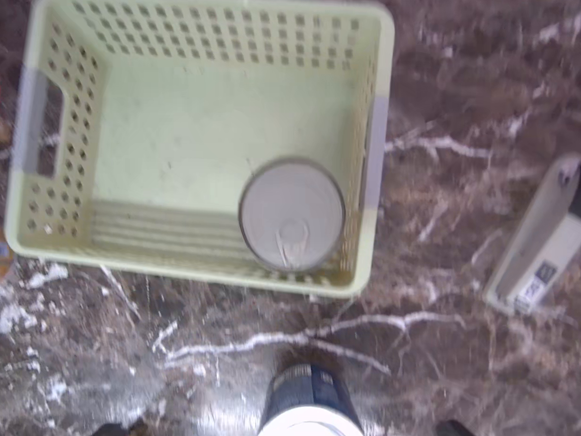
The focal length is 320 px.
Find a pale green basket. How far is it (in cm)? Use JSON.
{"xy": [205, 83], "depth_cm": 33.8}
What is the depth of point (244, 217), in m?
0.22
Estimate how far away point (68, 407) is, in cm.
34.1
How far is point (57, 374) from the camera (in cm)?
34.3
